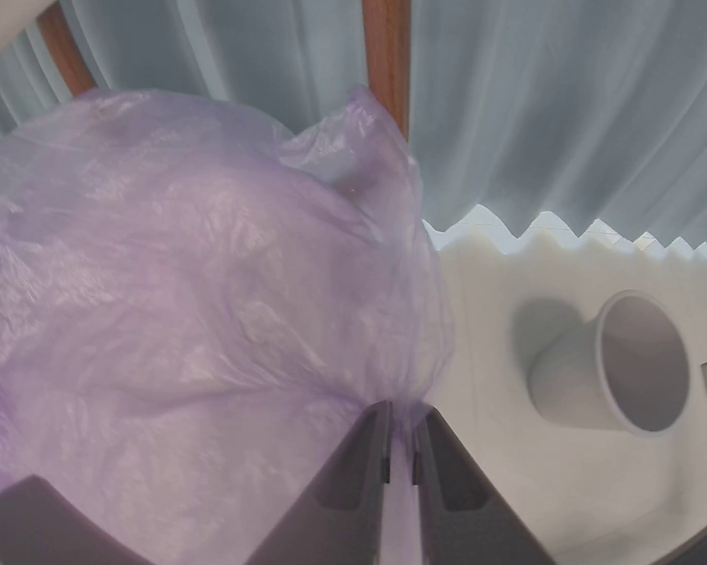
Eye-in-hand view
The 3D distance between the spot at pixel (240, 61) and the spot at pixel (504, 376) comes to 0.716m.
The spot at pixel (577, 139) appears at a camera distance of 0.299m.
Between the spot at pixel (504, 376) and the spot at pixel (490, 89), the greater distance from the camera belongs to the spot at pixel (504, 376).
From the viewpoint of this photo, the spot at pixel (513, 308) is 0.544m away.
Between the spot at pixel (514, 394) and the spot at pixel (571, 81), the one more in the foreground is the spot at pixel (571, 81).
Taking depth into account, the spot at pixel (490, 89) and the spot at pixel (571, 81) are 0.151m apart.
